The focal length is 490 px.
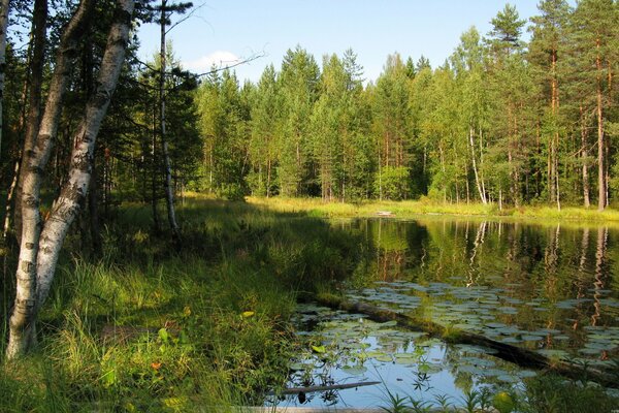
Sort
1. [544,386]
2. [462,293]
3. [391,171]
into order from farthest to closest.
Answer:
[391,171], [462,293], [544,386]

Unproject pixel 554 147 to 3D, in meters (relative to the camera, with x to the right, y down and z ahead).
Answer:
(19.82, -4.80, 39.53)

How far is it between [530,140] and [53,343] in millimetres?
45007

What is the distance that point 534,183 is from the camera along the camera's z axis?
50.5m

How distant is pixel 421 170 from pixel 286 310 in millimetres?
59975

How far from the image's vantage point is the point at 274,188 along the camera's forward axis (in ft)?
208

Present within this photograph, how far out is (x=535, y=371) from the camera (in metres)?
5.17

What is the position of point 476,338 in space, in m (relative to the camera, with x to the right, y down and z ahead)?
(2.13, 1.68, 6.24)

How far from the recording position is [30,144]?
4.96m

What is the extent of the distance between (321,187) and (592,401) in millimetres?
54805

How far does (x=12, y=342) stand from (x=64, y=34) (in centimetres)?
256

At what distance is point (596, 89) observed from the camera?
37000 millimetres

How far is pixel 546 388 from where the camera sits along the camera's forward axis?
3879 mm

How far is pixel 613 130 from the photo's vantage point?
34500mm

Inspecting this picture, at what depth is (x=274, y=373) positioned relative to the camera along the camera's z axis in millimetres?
4973

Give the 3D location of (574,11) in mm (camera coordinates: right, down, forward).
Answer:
(22408, -16467, 41375)

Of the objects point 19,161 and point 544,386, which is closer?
point 544,386

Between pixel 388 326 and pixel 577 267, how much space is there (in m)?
9.17

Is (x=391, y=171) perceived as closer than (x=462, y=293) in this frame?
No

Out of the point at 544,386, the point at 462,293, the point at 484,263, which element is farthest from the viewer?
the point at 484,263

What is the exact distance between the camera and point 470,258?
15.4 metres

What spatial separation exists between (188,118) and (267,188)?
38209mm
